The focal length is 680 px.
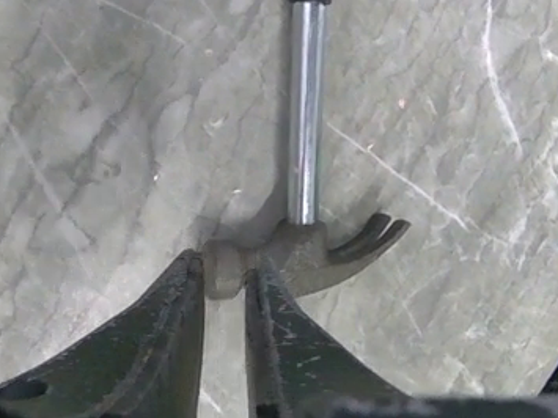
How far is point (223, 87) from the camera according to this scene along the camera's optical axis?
0.645ft

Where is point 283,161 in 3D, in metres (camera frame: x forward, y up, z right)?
(0.210, 0.015, 0.001)

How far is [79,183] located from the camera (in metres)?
0.186

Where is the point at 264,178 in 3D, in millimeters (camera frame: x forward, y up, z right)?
(209, 10, -5)

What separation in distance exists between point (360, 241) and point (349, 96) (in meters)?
0.047

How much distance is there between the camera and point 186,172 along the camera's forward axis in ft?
0.650

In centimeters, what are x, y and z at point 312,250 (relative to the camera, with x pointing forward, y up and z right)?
(20.9, -1.3, 1.0)

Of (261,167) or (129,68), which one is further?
(261,167)

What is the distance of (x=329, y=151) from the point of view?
0.216 metres

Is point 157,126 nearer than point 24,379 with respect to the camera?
No

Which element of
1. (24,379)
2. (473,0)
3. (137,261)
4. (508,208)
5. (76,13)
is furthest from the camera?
(508,208)

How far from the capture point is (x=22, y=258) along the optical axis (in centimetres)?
18.4

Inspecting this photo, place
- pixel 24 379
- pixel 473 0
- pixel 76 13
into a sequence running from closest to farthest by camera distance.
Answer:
pixel 24 379, pixel 76 13, pixel 473 0

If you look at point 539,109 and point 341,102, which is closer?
point 341,102

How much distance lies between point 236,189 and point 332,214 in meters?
0.035

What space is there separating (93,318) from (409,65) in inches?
4.98

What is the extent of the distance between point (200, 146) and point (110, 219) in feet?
0.109

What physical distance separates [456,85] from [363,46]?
39mm

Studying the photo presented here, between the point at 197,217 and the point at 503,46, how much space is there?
12.2 cm

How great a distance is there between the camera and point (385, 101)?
220mm

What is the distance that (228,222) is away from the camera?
207 mm

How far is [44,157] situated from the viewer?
181 mm

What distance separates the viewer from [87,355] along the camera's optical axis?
0.088 m
